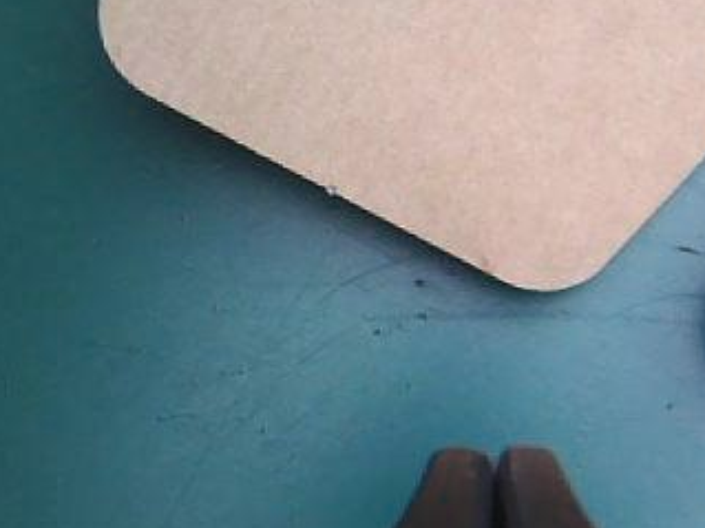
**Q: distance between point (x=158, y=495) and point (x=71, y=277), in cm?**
5.6

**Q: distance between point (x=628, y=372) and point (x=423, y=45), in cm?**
9.2

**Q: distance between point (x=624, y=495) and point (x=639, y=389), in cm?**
2.5

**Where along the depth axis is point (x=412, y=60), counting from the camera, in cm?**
25.2

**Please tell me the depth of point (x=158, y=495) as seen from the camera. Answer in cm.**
26.6

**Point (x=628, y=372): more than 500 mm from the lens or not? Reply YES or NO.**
NO

